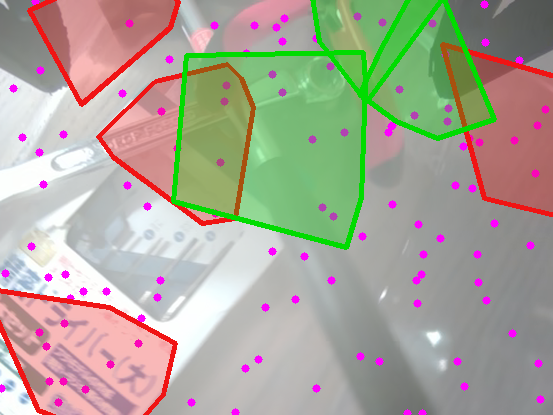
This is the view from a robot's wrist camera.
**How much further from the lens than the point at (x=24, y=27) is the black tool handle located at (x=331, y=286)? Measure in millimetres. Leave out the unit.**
27

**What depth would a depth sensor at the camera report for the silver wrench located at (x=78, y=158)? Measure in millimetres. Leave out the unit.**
115

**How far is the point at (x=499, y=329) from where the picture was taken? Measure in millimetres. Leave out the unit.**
178

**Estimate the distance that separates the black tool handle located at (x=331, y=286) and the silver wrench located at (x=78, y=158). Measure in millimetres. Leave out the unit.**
87

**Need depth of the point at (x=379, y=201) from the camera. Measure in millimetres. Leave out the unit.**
172

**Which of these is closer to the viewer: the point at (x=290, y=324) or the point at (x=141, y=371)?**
point at (x=141, y=371)

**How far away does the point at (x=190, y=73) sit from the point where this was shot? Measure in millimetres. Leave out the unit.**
161

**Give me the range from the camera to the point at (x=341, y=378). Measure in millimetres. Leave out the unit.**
163

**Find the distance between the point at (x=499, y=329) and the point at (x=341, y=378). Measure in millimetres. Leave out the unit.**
78

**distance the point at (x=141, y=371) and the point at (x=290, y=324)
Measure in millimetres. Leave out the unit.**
65

